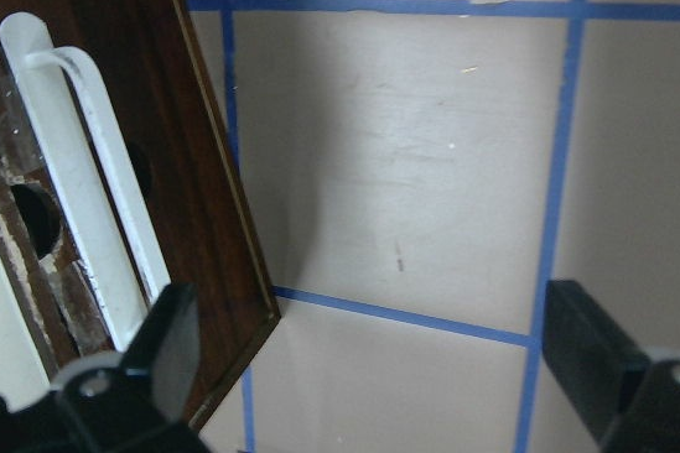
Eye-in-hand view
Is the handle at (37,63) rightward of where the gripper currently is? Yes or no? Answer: no
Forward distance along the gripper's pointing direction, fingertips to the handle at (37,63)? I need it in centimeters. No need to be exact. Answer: 14 centimetres.
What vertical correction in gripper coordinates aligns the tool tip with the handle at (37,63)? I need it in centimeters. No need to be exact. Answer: Up 6 centimetres.
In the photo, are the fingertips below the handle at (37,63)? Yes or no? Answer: Yes.
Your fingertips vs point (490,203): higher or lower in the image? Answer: Lower.
